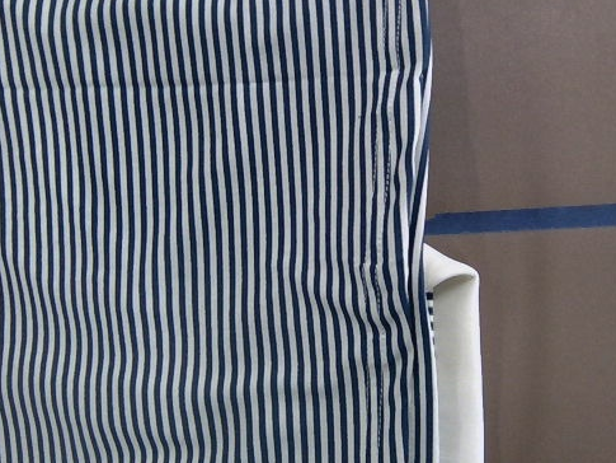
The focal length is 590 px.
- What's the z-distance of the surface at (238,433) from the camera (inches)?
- approx. 10.6 inches
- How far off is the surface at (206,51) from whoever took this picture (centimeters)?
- approx. 27.6 centimeters
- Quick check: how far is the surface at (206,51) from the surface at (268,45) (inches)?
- approx. 1.2 inches
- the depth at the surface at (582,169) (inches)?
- approx. 10.0 inches
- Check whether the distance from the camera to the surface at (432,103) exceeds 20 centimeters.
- yes
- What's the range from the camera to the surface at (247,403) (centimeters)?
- approx. 26.5 centimeters
